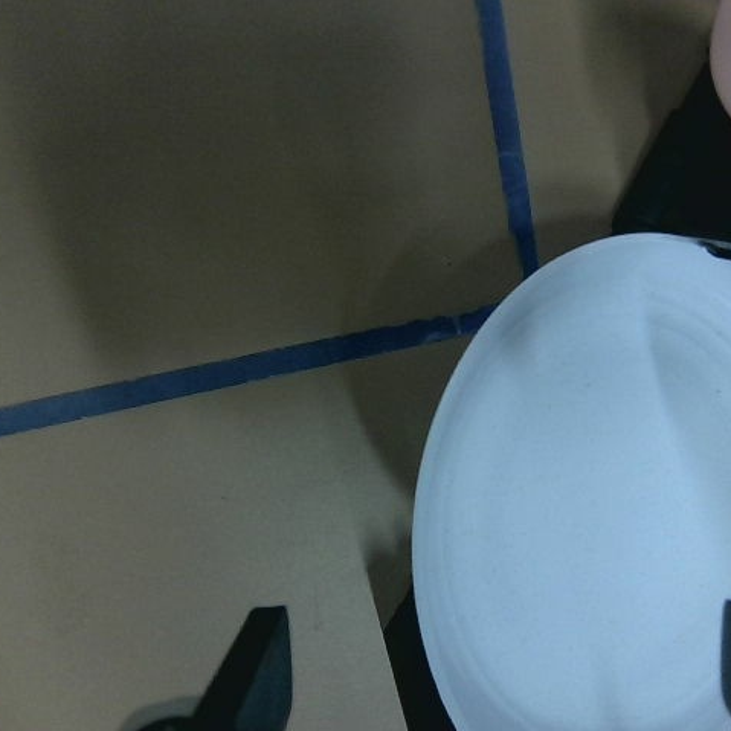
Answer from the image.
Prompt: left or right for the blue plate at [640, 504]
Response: right

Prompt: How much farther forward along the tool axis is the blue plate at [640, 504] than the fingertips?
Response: 11.2 centimetres

